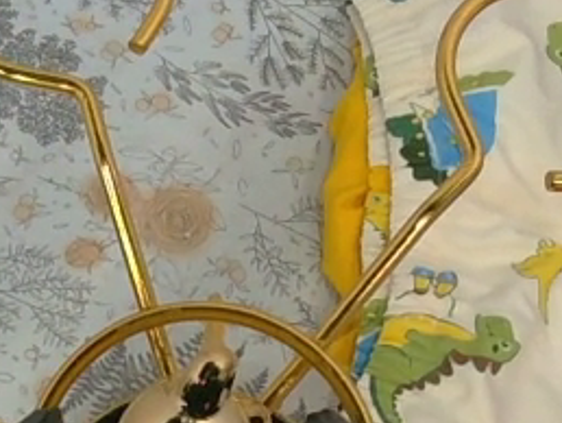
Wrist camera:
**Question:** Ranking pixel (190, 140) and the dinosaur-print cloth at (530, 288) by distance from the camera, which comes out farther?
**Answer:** pixel (190, 140)

